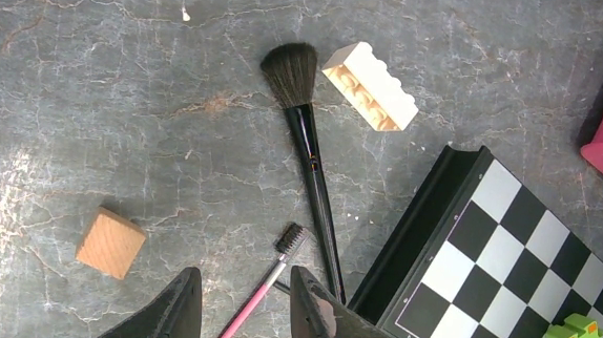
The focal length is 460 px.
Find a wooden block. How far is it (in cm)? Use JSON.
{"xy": [113, 238], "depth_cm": 25.8}
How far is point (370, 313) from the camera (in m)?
0.332
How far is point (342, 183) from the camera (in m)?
0.335
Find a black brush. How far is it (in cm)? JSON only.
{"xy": [290, 60], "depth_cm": 28.9}
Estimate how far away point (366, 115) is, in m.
0.329
